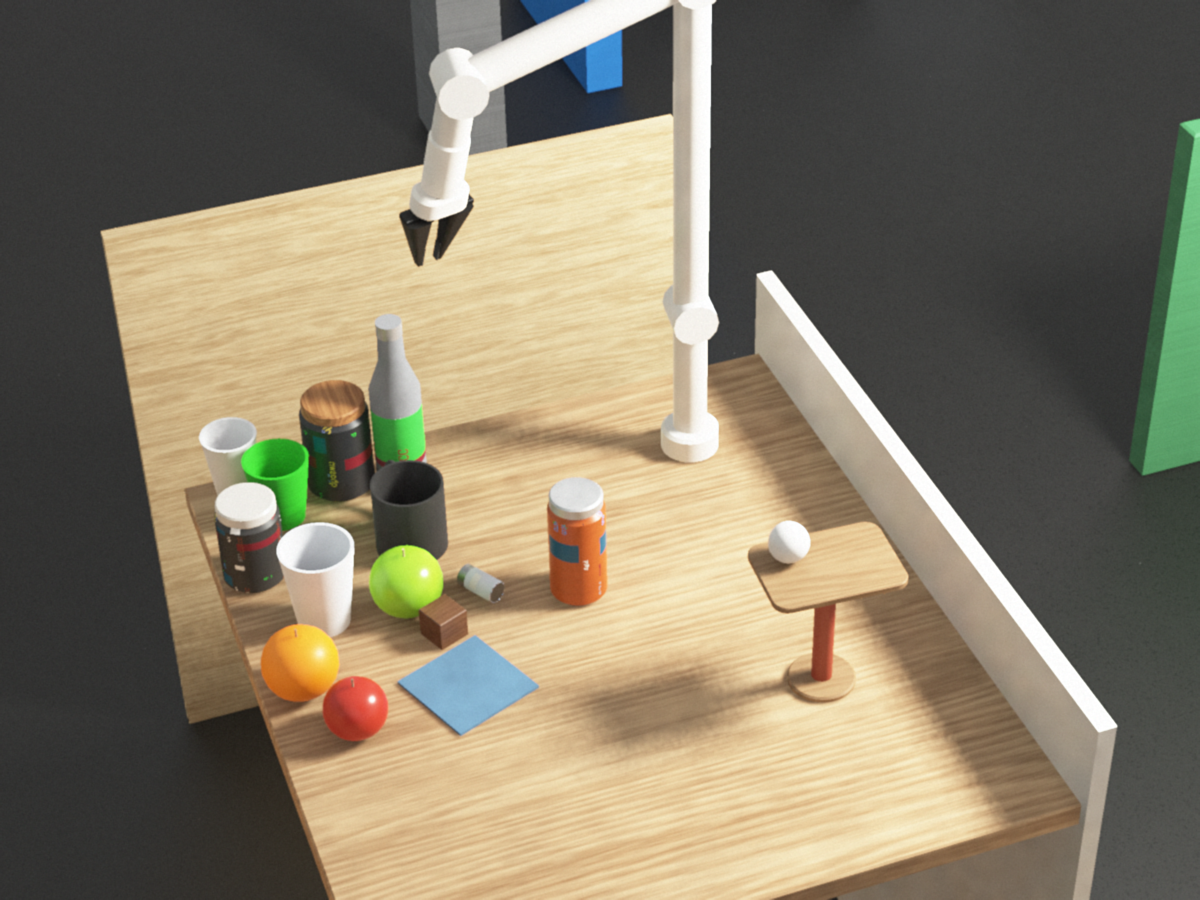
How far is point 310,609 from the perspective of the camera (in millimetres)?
2596

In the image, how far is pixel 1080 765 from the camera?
2.394 meters

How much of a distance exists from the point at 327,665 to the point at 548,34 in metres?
0.696

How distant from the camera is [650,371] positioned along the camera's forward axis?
11.256ft

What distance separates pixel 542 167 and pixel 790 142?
169.4 cm

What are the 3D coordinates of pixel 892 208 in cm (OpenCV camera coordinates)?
(56.0, -46.2, 457.6)

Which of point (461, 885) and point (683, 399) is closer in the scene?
point (461, 885)

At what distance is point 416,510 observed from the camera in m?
2.668

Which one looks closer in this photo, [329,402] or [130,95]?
[329,402]

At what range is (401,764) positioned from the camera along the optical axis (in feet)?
8.123

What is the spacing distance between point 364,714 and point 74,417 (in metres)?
1.802

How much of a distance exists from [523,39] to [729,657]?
2.284ft

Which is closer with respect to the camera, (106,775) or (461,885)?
(461,885)

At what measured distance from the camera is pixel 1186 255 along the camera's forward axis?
144.14 inches

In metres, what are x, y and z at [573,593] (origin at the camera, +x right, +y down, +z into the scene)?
(-0.029, 0.159, 2.643)

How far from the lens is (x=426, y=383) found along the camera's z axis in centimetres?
330.3

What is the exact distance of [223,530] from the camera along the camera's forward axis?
2.636 meters
